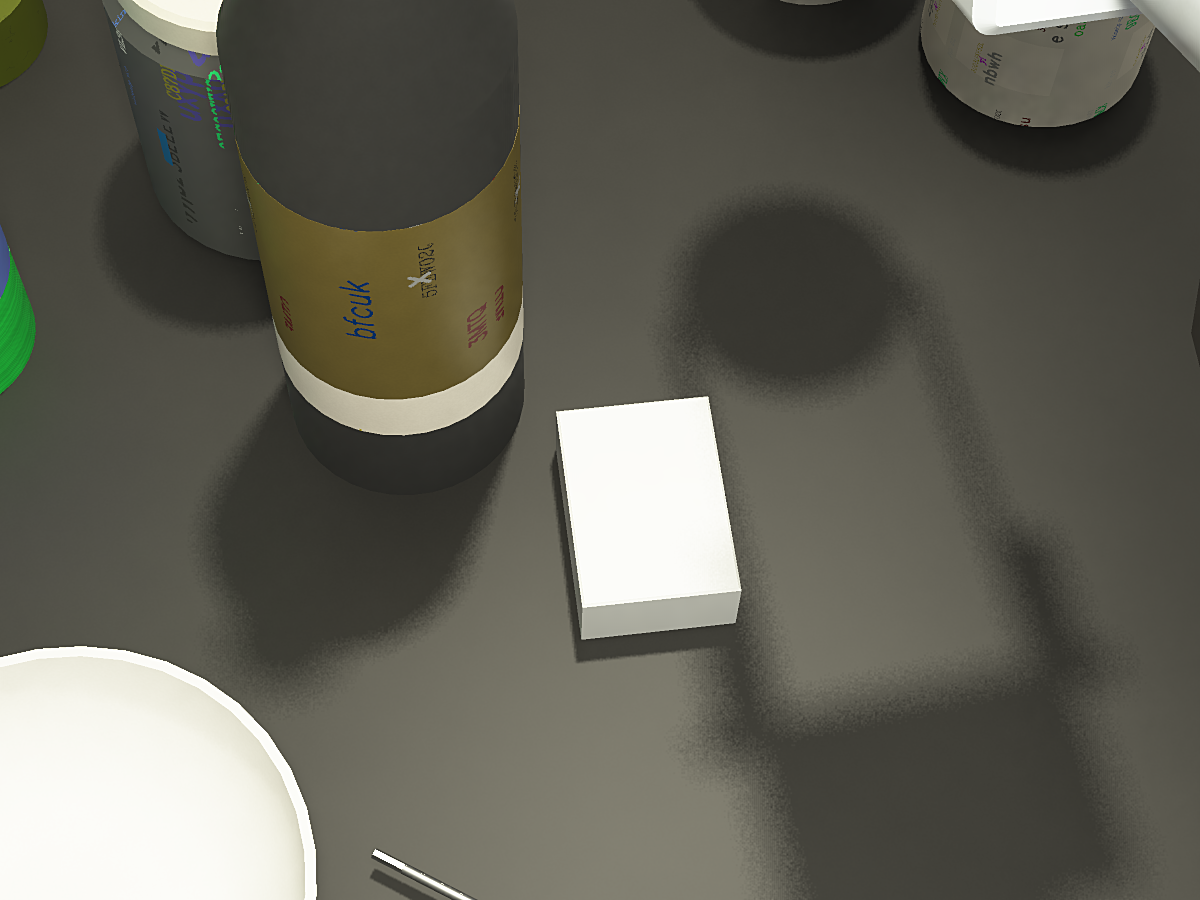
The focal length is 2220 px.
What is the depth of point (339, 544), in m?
0.70
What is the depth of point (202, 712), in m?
0.63
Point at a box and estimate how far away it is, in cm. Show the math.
Position in the image: (646, 518)
Opposite edges: (633, 404), (663, 630)
Span in the image = sqrt((663 - 633)^2 + (630 - 404)^2) = 228 px
Actual span ≈ 7.1 cm
Distance from the camera = focal length * actual span / span in the image = 2220 * 7.1 / 228 = 69.1 cm
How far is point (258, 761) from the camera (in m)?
0.62
